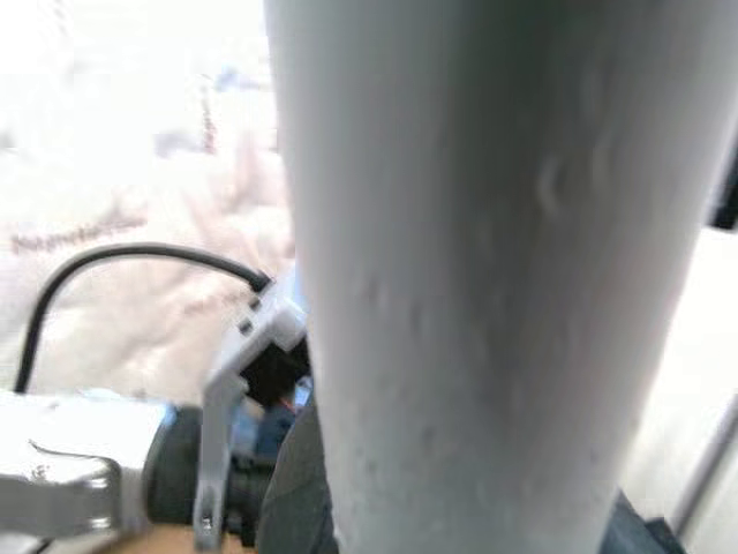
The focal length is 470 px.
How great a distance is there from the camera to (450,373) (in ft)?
0.227

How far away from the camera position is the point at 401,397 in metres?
0.074

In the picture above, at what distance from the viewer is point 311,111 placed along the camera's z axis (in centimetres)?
6.4

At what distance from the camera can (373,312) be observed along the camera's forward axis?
71mm

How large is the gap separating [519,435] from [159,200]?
86.7cm

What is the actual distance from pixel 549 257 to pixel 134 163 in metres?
0.860

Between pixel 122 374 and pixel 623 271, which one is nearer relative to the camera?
pixel 623 271

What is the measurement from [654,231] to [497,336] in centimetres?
2.6

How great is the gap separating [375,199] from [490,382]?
0.032m

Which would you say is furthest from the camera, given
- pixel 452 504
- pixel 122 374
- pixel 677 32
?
pixel 122 374

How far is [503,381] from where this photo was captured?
6.8 centimetres

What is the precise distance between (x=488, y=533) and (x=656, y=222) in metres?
0.058

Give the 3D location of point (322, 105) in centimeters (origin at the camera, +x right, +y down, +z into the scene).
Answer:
(-0.6, -2.2, 6.2)

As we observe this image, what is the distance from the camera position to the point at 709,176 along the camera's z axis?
6.4 cm

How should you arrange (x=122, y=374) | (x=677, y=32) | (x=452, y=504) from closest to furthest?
1. (x=677, y=32)
2. (x=452, y=504)
3. (x=122, y=374)

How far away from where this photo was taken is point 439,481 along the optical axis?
0.253 ft

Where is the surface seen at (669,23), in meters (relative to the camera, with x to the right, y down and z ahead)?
(0.034, -0.028, 0.052)

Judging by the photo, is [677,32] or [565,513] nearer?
[677,32]

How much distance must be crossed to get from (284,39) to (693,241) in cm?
6.6

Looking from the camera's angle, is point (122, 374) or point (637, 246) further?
point (122, 374)

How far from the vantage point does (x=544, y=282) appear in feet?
0.207

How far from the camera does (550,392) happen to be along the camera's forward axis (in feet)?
0.229

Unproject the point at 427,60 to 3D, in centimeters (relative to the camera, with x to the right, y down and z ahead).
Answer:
(0.7, -2.5, 5.5)
